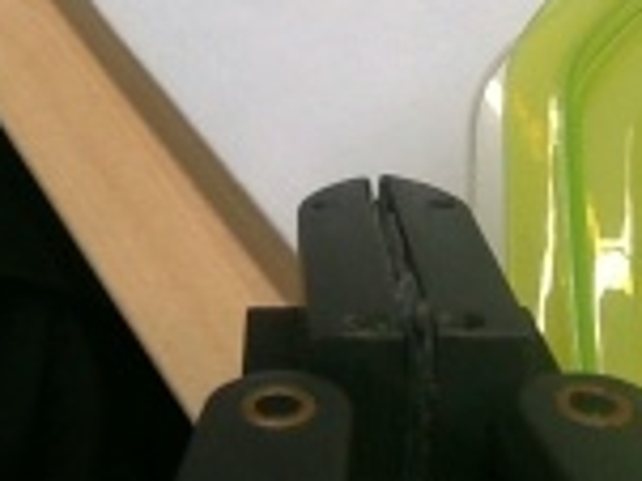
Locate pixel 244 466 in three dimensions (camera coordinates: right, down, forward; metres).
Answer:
(-0.006, 0.016, 0.066)

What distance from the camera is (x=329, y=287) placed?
0.090 metres

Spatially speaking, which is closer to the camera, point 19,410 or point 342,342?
point 342,342

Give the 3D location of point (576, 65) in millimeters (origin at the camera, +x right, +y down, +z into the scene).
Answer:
(47, -32, 170)

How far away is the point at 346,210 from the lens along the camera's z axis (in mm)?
110

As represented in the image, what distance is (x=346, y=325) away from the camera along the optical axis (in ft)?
0.274

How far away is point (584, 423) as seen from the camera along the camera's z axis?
0.071 metres

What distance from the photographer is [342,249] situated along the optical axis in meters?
0.097

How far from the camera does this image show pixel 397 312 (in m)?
0.086

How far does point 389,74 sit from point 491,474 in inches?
4.96

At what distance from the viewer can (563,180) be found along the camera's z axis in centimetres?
16.5

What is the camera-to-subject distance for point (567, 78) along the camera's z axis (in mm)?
170

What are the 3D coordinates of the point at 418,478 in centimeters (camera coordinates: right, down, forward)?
(0.9, 2.1, 8.2)

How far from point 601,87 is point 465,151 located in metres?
0.028

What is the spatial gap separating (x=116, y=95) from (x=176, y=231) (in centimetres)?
4.5

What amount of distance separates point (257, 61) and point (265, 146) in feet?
0.073

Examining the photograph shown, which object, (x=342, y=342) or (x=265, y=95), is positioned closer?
(x=342, y=342)

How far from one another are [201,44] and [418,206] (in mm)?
110

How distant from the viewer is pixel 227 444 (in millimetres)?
69

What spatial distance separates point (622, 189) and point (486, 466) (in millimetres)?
96
